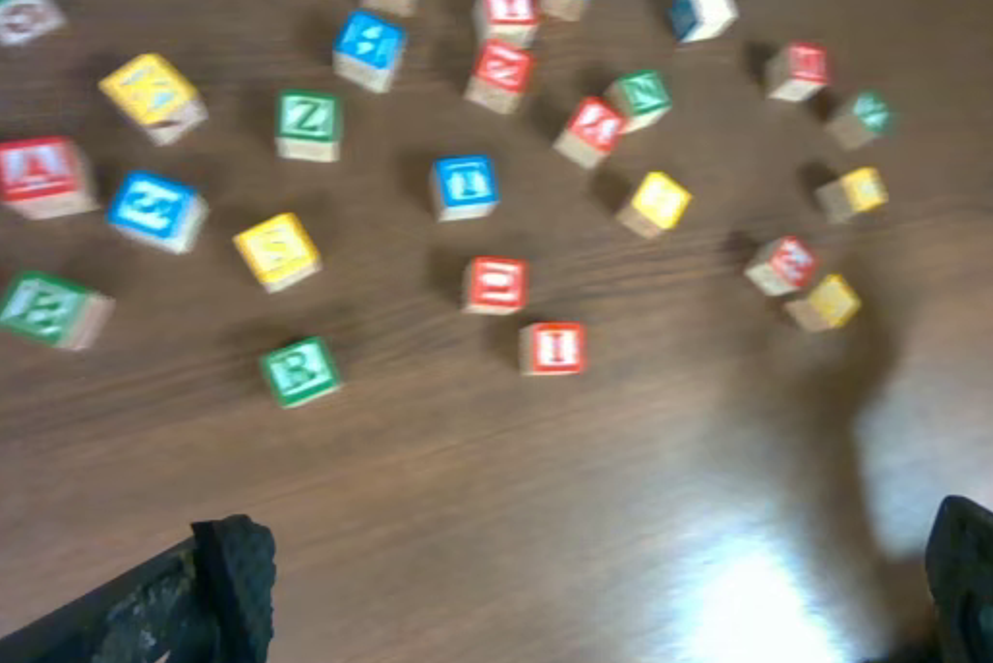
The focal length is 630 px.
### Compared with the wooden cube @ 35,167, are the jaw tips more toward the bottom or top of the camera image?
The jaw tips are nearer the bottom of the camera image than the wooden cube @ 35,167.

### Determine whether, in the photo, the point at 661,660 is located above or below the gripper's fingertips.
In the photo, the point at 661,660 is below the gripper's fingertips.

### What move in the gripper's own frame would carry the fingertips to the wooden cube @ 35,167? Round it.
Move the gripper 11 in left, 0 in up and 10 in forward.

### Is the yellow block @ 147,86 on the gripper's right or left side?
Should be left.

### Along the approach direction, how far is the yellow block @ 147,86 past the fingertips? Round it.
11 in forward.

